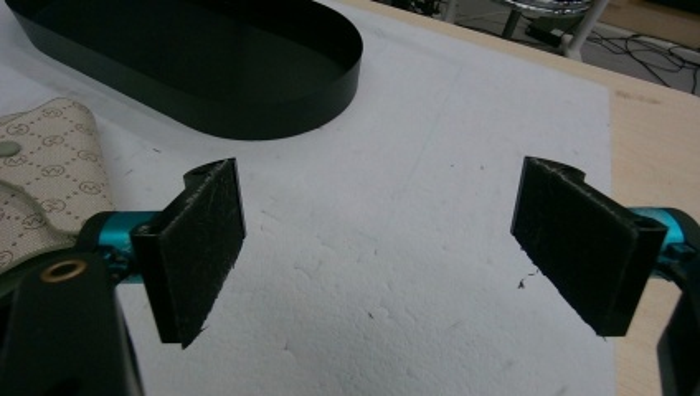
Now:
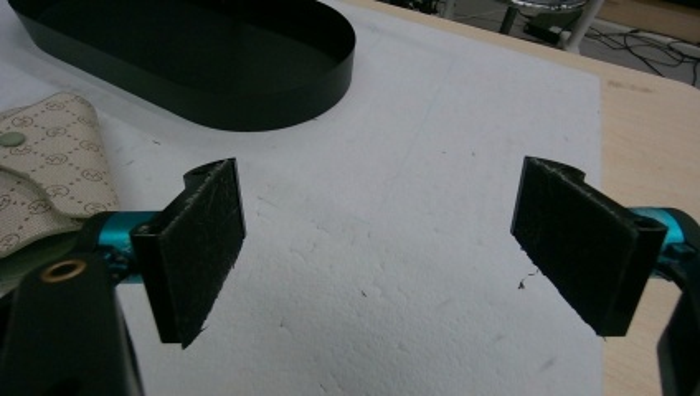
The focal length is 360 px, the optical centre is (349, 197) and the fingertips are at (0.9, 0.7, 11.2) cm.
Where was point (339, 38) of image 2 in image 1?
[345, 44]
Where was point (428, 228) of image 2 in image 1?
[436, 245]
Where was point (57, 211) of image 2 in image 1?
[53, 227]
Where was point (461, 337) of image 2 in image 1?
[470, 362]
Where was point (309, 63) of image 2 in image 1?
[314, 69]
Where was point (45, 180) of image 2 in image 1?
[40, 194]
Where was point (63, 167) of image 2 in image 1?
[60, 179]
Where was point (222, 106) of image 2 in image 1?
[225, 114]
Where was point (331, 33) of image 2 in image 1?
[337, 39]
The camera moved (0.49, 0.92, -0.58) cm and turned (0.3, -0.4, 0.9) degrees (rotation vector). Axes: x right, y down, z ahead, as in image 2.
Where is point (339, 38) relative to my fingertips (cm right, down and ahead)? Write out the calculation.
Same point in image 1: (345, 44)
Lens distortion: small
Corrected for the turn = (345, 44) rotated by (-0.3, 0.4, -0.9) degrees = (345, 46)
Disparity in y = 46 - 38 = 8 px, too small to triangulate
Depth ≈ 30.5 cm
Right of the camera = (x - centre x) · depth / focal length = (339 - 349) · 30.5 / 360 = -0.8 cm
Down from the camera = (y - centre y) · depth / focal length = (38 - 197) · 30.5 / 360 = -13.5 cm
Offset = (right, down, depth) - fingertips = (-0.8, -13.5, 30.5) - (0.9, 0.7, 11.2) = (-1.7, -14.2, 19.3) cm
Would the fingertips close on that exact spot? no
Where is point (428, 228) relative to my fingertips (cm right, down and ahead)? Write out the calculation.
Same point in image 1: (436, 245)
Lens distortion: small
Corrected for the turn = (436, 245) rotated by (-0.3, 0.4, -0.9) degrees = (439, 246)
Disparity in y = 246 - 228 = 18 px
Pixels from centre = 246 - 197 = 49 px
Depth = (focal length · move down - pixels from centre · move ahead) / disparity = (360 · 0.92 - 49 · (-0.58)) / 18 = (331.2 - (-28.42)) / 18 = 359.62 / 18 = 20.0 cm
Right of the camera = (x - centre x) · depth / focal length = (428 - 349) · 20.0 / 360 = 4.4 cm
Down from the camera = (y - centre y) · depth / focal length = (228 - 197) · 20.0 / 360 = 1.7 cm
Offset = (right, down, depth) - fingertips = (4.4, 1.7, 20.0) - (0.9, 0.7, 11.2) = (3.5, 1.0, 8.8) cm
Would the fingertips close on that exact spot? no
